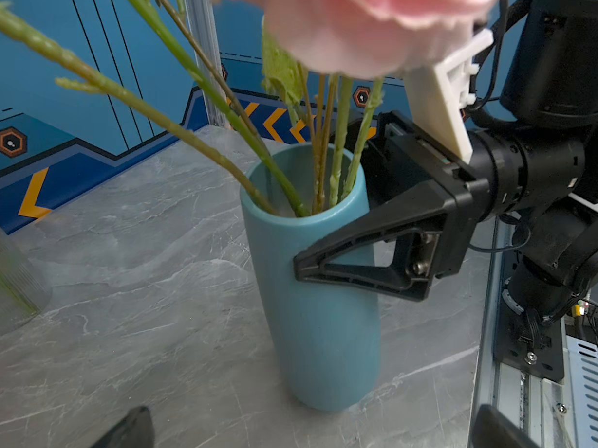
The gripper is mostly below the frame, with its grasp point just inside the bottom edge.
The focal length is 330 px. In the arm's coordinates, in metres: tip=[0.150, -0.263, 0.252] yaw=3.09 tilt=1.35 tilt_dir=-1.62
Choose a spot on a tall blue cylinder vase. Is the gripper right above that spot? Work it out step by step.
Tall blue cylinder vase: at (324, 325)
Going straight down, the gripper lands: below the image
Gap right in the image ≈ 0.010 m
Gap up in the image ≈ 0.094 m
Image right, in the arm's axes = (cos(yaw), sin(yaw)) = (cos(3.09), sin(3.09)) = (-0.999, 0.052)
Image up, in the arm's axes = (-sin(yaw), cos(yaw)) = (-0.052, -0.999)
Move = gap right × image right + gap up × image up = 0.010 × (-0.999, 0.052) + 0.094 × (-0.052, -0.999) = (-0.015, -0.093) m
New position = tip + move = (0.150, -0.263) + (-0.015, -0.093) = (0.135, -0.356) m
Length of the move = √((-0.015)² + (-0.093)²) = 0.094 m
Lined up (within 0.02 m)? 0.094 ≥ 0.02, so no
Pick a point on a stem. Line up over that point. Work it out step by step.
Stem: at (337, 149)
Going straight down, the gripper lands: below the image
Gap right in the image ≈ 0.016 m
Gap up in the image ≈ 0.140 m
Image right, in the arm's axes = (cos(yaw), sin(yaw)) = (cos(3.09), sin(3.09)) = (-0.999, 0.052)
Image up, in the arm's axes = (-sin(yaw), cos(yaw)) = (-0.052, -0.999)
Move = gap right × image right + gap up × image up = 0.016 × (-0.999, 0.052) + 0.140 × (-0.052, -0.999) = (-0.023, -0.139) m
New position = tip + move = (0.150, -0.263) + (-0.023, -0.139) = (0.127, -0.402) m
Length of the move = √((-0.023)² + (-0.139)²) = 0.141 m
Already lined up (within 0.02 m)? 0.141 ≥ 0.02, so no
